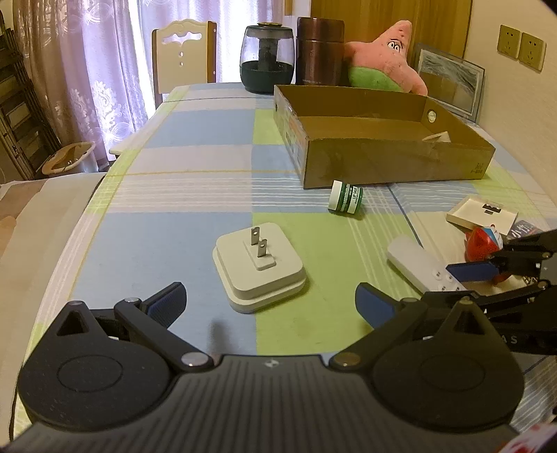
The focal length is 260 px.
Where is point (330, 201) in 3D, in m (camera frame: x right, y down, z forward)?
(0.059, -0.021, 0.260)

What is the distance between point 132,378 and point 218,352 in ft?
0.43

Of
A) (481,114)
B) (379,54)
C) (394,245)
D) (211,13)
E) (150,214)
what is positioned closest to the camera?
(394,245)

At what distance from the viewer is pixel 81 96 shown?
1212mm

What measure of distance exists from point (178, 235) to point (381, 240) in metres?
0.20

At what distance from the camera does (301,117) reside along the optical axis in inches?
17.16

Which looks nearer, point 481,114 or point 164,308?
point 164,308

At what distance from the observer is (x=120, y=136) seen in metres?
1.48

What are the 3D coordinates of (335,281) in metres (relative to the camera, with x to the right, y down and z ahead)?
(0.053, 0.051, 0.212)

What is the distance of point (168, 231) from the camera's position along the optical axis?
0.24 meters

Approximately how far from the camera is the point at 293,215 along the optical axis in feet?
0.87

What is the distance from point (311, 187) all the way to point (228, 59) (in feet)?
4.33

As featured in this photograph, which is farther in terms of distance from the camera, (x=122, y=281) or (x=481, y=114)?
(x=481, y=114)

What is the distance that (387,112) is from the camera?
454 mm

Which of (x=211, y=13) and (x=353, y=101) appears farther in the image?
(x=211, y=13)

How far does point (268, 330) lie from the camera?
18.0 cm

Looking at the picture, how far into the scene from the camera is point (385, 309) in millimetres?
106

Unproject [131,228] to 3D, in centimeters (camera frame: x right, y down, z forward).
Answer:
(-14.7, 0.8, 24.5)

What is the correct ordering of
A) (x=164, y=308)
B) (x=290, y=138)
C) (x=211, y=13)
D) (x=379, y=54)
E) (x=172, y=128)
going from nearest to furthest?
(x=164, y=308), (x=290, y=138), (x=172, y=128), (x=379, y=54), (x=211, y=13)

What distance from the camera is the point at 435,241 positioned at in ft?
0.80

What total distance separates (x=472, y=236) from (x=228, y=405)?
267mm

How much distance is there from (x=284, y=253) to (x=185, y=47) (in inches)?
47.66

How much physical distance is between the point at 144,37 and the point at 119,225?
55.76 inches
